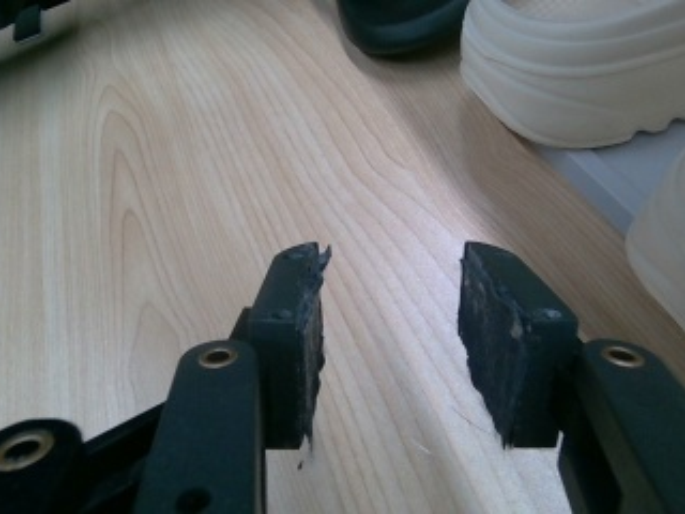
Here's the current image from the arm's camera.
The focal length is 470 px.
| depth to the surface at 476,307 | 3.9 inches. |
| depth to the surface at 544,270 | 6.8 inches. |
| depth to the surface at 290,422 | 3.2 inches. |
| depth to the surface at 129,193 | 9.5 inches. |
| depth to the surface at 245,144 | 9.6 inches. |
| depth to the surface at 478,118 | 8.7 inches. |
